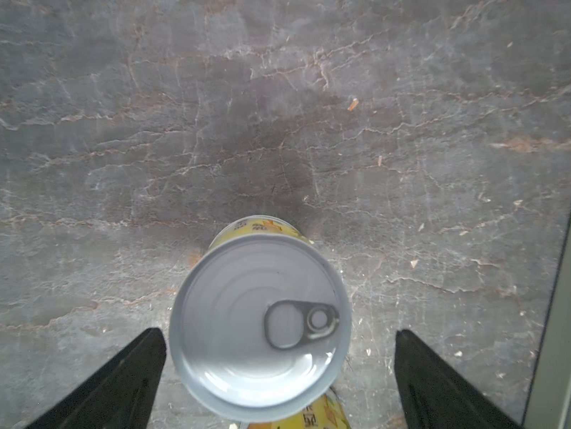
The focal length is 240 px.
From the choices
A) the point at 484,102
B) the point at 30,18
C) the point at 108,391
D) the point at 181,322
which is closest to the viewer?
the point at 108,391

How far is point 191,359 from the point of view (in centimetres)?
9.9

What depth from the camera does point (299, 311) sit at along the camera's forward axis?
4.09 inches

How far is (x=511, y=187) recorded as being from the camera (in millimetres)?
180

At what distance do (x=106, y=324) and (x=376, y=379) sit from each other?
7.40 inches

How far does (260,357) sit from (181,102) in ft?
0.46

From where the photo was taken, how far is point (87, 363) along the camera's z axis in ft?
0.50

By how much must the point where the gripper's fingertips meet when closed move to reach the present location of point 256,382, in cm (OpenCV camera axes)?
(-0.8, 1.9, 0.9)

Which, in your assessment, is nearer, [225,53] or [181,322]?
[181,322]

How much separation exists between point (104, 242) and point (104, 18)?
125 millimetres

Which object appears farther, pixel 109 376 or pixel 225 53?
pixel 225 53

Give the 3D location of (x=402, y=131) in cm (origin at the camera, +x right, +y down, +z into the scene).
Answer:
(7.9, -5.3, 16.5)

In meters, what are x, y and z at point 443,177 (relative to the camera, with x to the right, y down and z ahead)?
(0.111, -0.025, 0.172)

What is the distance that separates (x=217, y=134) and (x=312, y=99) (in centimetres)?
6.5

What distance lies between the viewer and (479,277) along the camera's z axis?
0.601 ft

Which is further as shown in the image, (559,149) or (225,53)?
(559,149)

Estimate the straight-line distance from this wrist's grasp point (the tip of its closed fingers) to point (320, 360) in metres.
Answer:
0.03

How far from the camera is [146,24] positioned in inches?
5.42

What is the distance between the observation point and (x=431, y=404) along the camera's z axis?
0.08 meters

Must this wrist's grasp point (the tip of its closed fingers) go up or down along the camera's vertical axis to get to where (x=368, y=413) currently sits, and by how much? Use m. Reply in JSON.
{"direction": "down", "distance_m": 0.087}

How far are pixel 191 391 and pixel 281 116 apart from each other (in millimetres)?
143

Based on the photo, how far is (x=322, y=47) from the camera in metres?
0.15

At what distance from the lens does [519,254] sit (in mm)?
186

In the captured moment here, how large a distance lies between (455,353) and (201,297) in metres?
0.20

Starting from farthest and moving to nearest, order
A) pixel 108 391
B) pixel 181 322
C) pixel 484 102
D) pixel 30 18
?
1. pixel 484 102
2. pixel 30 18
3. pixel 181 322
4. pixel 108 391

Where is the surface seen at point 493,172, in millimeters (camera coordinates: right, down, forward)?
(149, -29, 177)

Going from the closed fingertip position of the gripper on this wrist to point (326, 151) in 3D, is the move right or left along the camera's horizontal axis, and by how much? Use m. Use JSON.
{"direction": "right", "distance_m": 0.031}
